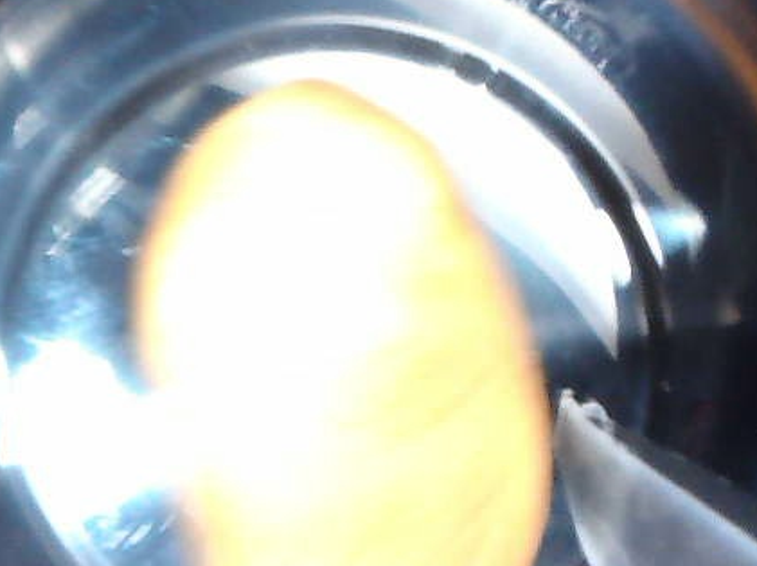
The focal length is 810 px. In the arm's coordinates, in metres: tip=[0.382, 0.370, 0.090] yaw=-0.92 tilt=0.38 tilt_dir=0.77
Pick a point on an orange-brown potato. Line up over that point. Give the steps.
Orange-brown potato: at (335, 372)
Where the gripper would land: (294, 417)
Gap right in the image ≈ 0.006 m
Gap up in the image ≈ 0.011 m
Image right, in the arm's axes = (cos(yaw), sin(yaw)) = (cos(-0.92), sin(-0.92)) = (0.606, -0.796)
Image up, in the arm's axes = (-sin(yaw), cos(yaw)) = (0.796, 0.606)
Move = gap right * image right + gap up * image up = 0.006 * (0.606, -0.796) + 0.011 * (0.796, 0.606) = (0.012, 0.002) m
New position = tip + move = (0.382, 0.370) + (0.012, 0.002) = (0.394, 0.372) m
Length of the move = sqrt(0.012^2 + 0.002^2) = 0.012 m
Lined up already (within 0.02 m)? 0.012 < 0.02, so yes
